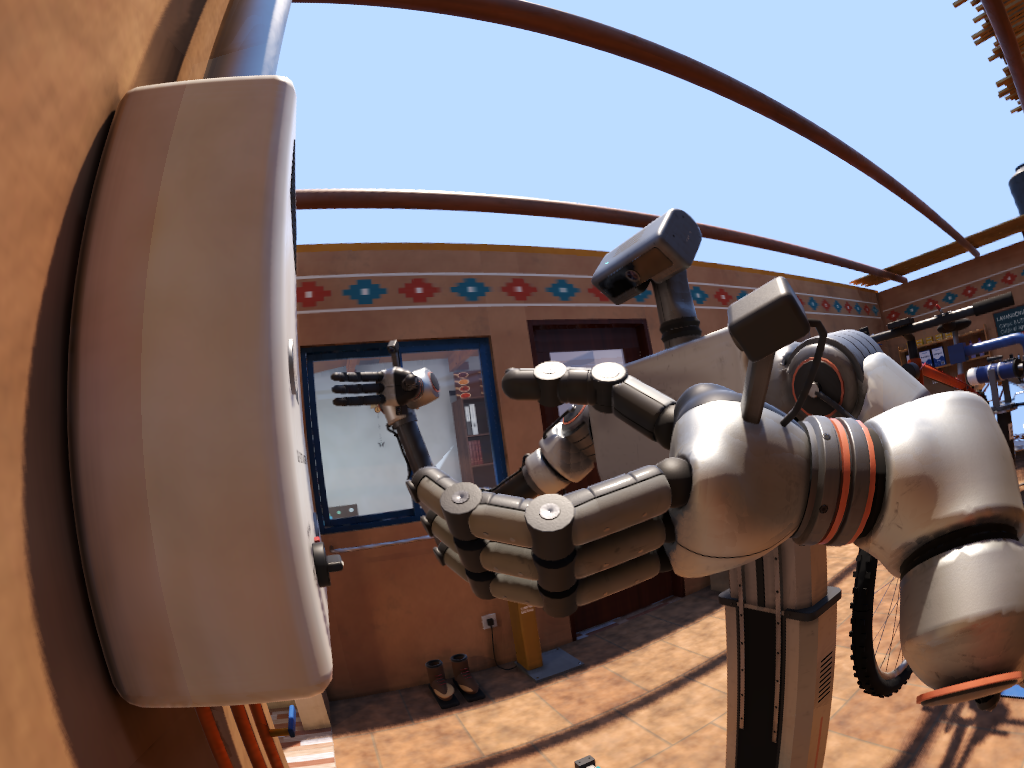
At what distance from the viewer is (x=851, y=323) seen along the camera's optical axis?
4671 millimetres

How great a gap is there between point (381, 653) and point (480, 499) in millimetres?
2567

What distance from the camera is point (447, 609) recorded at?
238.6 cm

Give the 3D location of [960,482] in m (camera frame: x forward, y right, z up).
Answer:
(0.127, 0.183, -0.040)

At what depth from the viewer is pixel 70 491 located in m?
0.249

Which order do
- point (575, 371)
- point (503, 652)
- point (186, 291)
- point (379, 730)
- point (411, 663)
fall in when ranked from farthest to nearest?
1. point (503, 652)
2. point (411, 663)
3. point (379, 730)
4. point (186, 291)
5. point (575, 371)

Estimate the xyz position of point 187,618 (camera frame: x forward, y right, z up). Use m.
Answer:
(0.260, -0.238, -0.172)

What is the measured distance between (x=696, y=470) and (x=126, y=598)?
0.384 meters

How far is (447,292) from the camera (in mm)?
2722

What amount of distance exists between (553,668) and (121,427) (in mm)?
2565

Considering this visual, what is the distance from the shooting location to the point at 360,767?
1.435 meters

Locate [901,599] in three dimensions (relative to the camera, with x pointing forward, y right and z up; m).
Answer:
(0.143, 0.172, -0.095)

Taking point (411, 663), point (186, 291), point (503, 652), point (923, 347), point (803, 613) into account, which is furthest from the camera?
point (923, 347)

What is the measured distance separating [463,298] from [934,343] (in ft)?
19.355

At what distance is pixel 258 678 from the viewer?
10.66 inches

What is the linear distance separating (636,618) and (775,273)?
136.07 inches

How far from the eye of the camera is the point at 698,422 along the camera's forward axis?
0.583 feet

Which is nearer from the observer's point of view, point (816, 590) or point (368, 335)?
point (816, 590)

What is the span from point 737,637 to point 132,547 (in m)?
0.911

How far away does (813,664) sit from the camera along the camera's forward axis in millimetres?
581

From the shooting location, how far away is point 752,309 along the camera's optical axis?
5.53 inches

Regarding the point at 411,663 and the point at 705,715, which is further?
the point at 411,663

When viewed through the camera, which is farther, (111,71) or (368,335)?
(368,335)
